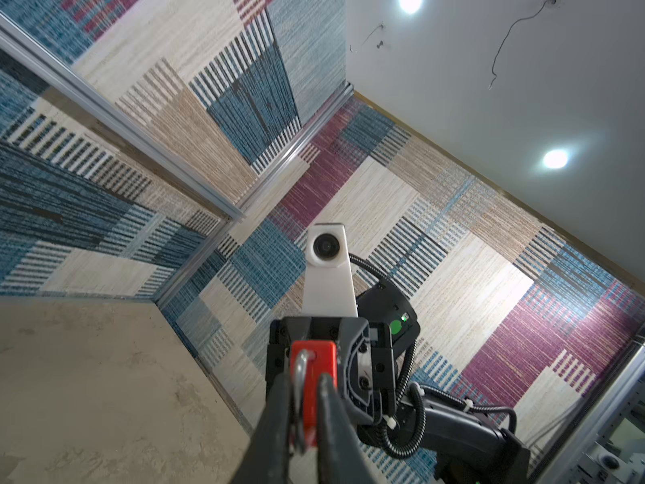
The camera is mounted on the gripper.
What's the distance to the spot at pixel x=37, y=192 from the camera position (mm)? 434 millimetres
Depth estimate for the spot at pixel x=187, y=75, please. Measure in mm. 494 millimetres
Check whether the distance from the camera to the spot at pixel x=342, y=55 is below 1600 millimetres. yes
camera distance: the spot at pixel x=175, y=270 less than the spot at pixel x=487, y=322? no
